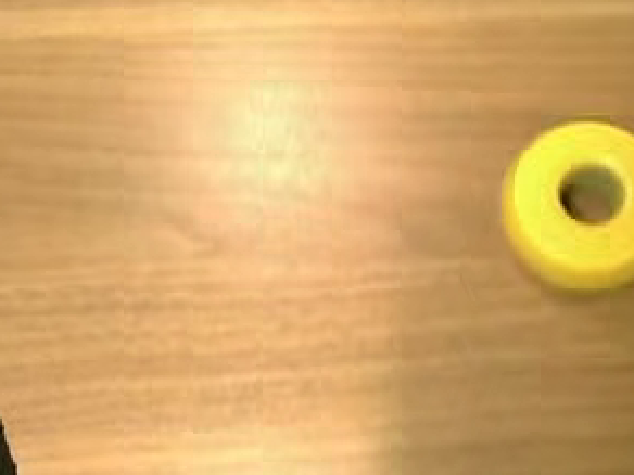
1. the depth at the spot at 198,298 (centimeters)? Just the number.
26.0
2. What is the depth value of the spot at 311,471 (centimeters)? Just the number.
23.9
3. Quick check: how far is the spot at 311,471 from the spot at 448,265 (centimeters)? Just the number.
6.9
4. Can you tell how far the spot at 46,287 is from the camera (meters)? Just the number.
0.270
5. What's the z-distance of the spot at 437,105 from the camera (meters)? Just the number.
0.263
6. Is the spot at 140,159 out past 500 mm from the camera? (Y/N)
N
